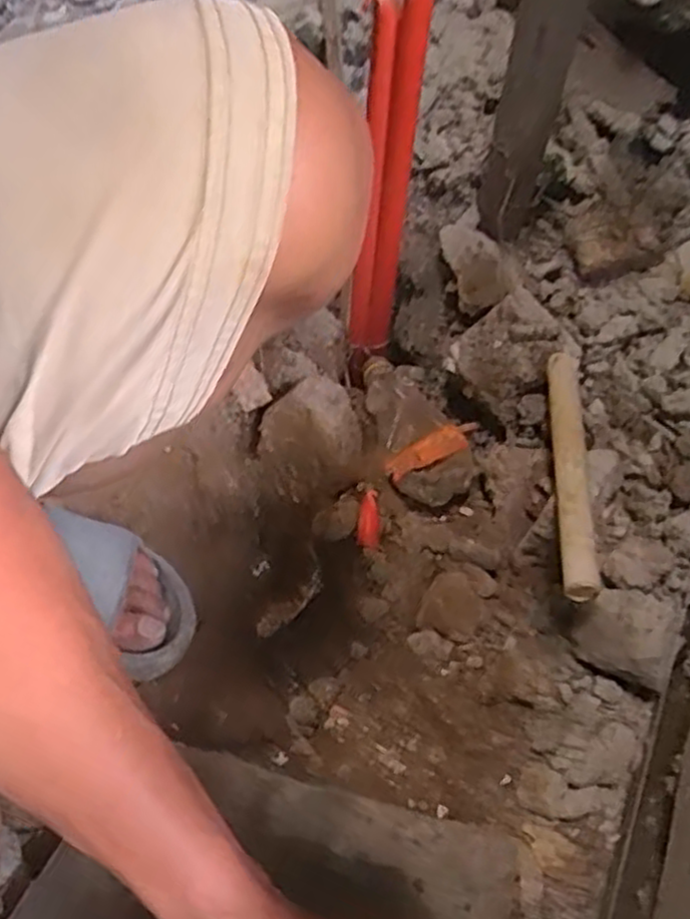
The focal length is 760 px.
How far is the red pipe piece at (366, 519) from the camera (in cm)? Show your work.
Edges: (368, 488), (368, 550)
Actual span ≈ 5.5 cm
Span in pixels = 550 - 488 = 62 px
Distance from the camera = focal length × actual span / span in pixels = 760 × 5.5 / 62 = 67.4 cm
